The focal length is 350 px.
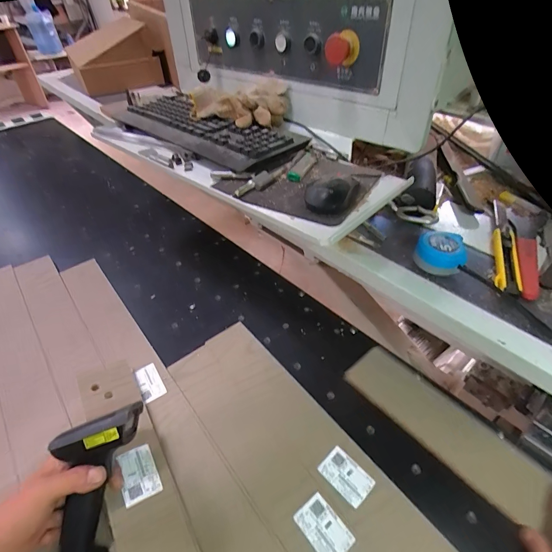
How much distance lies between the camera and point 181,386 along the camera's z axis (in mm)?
524

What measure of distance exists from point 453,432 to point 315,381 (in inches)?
7.79

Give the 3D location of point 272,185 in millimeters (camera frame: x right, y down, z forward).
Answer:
(-5, -136, 522)

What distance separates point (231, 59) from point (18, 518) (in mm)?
755

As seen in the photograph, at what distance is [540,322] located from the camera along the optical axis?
44.1 cm

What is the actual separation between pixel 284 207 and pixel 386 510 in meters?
0.390

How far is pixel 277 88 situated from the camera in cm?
63.3

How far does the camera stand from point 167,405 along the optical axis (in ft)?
1.634

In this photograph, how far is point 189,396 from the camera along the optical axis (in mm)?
512

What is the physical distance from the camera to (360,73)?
20.51 inches

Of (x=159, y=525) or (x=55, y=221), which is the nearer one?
(x=159, y=525)

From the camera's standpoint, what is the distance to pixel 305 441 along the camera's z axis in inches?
18.33

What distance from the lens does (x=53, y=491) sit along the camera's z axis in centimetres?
34.3

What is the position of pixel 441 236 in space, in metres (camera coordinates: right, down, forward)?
(0.236, -0.057, 0.496)

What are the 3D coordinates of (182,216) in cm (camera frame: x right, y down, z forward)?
(-22.9, -14.6, 85.8)

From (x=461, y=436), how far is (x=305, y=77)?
59.7 cm

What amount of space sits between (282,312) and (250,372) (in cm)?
13.8

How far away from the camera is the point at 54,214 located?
98.3cm

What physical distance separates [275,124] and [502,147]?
44.3 cm

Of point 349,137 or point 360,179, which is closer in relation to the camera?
point 360,179

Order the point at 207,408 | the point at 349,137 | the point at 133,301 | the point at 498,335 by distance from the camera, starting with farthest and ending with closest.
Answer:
1. the point at 133,301
2. the point at 349,137
3. the point at 207,408
4. the point at 498,335

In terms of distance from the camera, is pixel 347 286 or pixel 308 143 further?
pixel 347 286

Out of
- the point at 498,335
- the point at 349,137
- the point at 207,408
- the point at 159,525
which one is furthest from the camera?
the point at 349,137
